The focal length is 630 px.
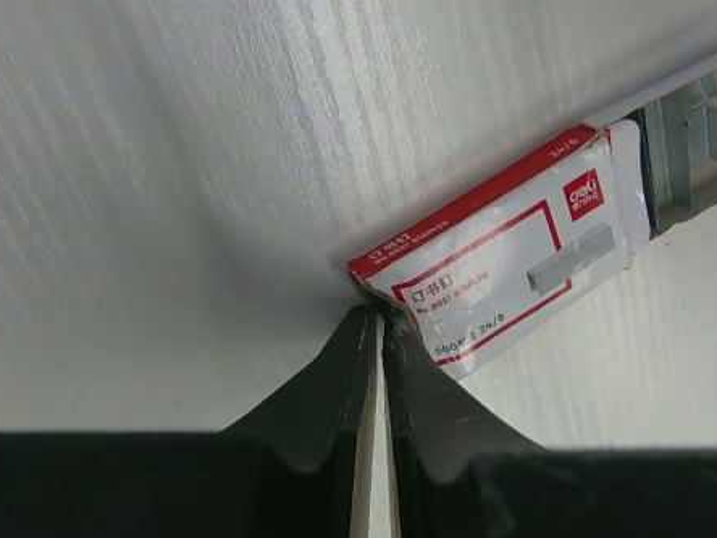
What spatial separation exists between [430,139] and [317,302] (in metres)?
0.04

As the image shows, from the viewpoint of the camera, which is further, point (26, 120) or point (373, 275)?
point (373, 275)

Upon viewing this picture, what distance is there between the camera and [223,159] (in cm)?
12.2

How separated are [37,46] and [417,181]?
0.08 metres

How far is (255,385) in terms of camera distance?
0.14 meters

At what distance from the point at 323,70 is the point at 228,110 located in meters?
0.02

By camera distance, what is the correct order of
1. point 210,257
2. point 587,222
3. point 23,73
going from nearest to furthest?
point 23,73 < point 210,257 < point 587,222

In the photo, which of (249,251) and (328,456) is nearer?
(328,456)

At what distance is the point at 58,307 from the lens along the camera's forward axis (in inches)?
4.76

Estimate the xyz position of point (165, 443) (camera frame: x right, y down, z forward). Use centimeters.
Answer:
(-1.0, 0.9, 3.5)

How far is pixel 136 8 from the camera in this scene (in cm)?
10.6

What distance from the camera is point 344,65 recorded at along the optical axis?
4.91 inches

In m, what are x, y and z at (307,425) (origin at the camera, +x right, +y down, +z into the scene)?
(-0.007, 0.020, 0.082)

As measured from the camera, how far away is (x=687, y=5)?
153 mm

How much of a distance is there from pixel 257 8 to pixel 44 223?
0.06 m

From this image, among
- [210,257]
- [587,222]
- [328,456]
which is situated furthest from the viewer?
[587,222]

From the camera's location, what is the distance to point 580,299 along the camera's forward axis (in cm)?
17.8

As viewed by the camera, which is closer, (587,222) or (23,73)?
(23,73)

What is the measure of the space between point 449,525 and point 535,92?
120mm

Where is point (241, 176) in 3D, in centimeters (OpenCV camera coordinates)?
(-2.3, -1.8, 12.5)

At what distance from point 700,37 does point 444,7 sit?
7.8cm

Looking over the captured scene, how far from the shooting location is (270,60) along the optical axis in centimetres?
11.9

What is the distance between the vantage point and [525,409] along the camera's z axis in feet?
0.61
